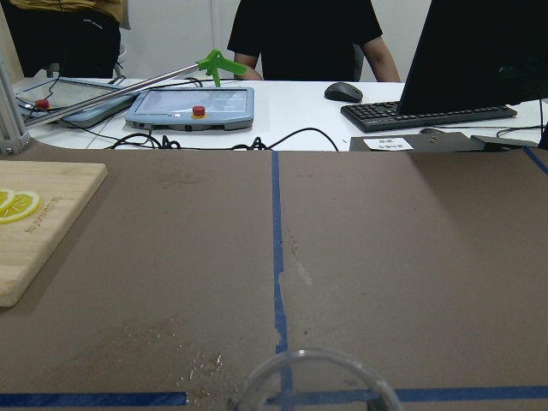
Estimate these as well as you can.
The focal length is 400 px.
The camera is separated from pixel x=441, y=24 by 0.57m.
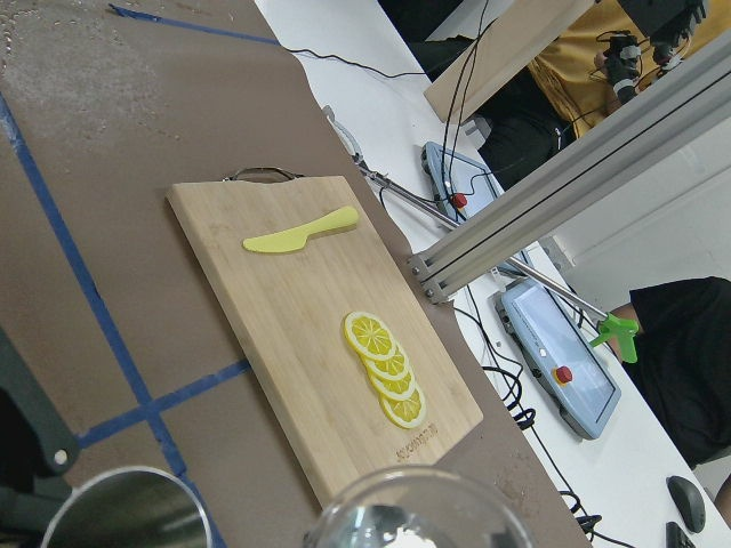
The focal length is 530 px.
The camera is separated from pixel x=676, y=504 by 1.05m.
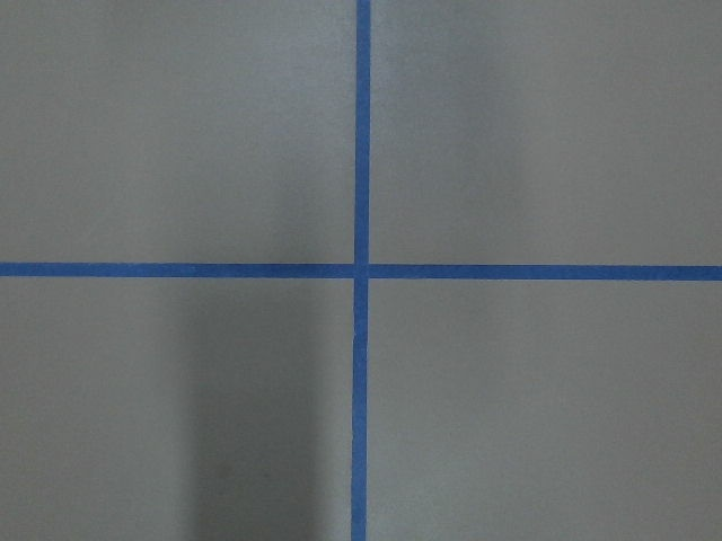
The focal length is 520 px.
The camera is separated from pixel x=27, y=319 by 0.37m.
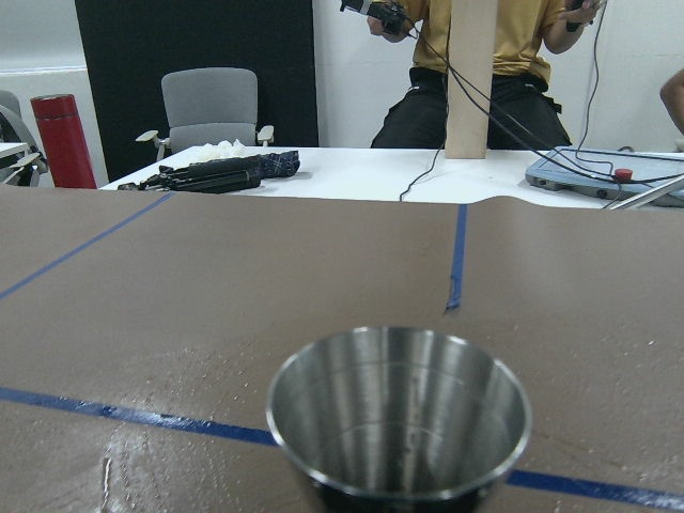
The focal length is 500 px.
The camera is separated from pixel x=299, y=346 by 0.36m.
